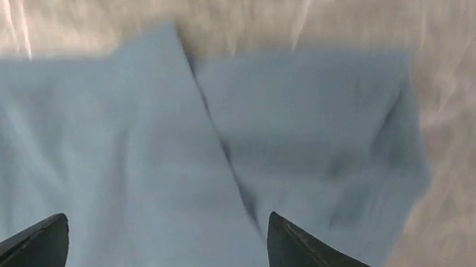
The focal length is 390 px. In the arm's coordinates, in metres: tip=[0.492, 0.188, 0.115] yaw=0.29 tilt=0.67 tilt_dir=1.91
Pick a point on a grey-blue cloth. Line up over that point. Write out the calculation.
Grey-blue cloth: at (166, 155)
Spot straight below the gripper: (179, 174)
Gap right in the image ≈ -0.008 m
Gap up in the image ≈ 0.012 m
Image right, in the arm's axes = (cos(yaw), sin(yaw)) = (cos(0.29), sin(0.29)) = (0.958, 0.286)
Image up, in the arm's axes = (-sin(yaw), cos(yaw)) = (-0.286, 0.958)
Move = gap right × image right + gap up × image up = -0.008 × (0.958, 0.286) + 0.012 × (-0.286, 0.958) = (-0.011, 0.009) m
New position = tip + move = (0.492, 0.188) + (-0.011, 0.009) = (0.481, 0.197) m
Distance to move = √((-0.011)² + 0.009²) = 0.014 m
Already lined up (within 0.02 m)? 0.014 < 0.02, so yes
